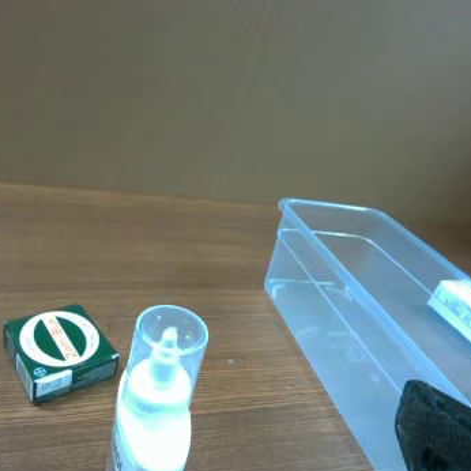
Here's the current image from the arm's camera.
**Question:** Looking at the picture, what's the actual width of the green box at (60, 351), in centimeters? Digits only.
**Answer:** 6.5

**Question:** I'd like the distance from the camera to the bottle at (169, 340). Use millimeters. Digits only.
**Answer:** 176

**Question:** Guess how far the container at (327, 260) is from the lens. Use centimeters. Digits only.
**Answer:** 36.8

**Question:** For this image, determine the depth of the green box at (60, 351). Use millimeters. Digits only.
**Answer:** 311

